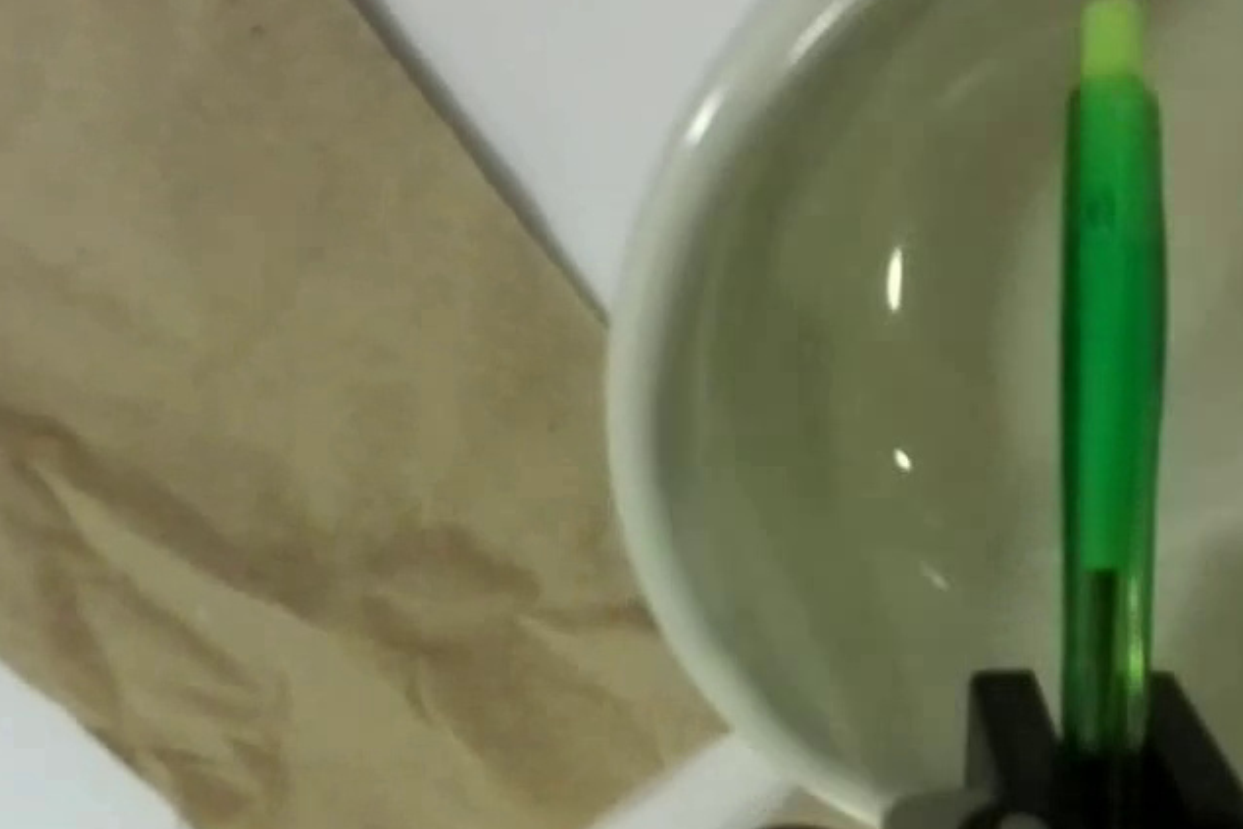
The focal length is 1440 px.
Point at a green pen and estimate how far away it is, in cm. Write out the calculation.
Pixel: (1114, 294)
Edge pixels: (1061, 379), (1163, 379)
Size in pixels = 1163 - 1061 = 102 px
True size ~ 1.1 cm
Distance = focal length * true size / size in pixels = 1440 * 1.1 / 102 = 15.5 cm
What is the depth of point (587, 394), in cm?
21.3
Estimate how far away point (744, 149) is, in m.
0.146
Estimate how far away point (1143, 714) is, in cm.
15.3
